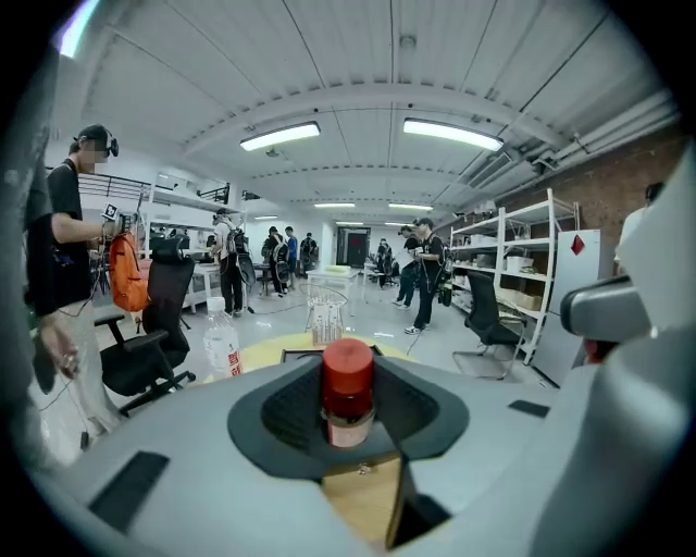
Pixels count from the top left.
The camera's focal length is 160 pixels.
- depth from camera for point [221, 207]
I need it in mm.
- 2502 mm
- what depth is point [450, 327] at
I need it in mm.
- 2389 mm
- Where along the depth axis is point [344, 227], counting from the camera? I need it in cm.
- 505.0 cm
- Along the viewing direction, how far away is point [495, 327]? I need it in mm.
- 1104 mm
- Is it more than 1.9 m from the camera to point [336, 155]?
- Yes
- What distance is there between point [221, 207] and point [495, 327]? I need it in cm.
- 431.0 cm
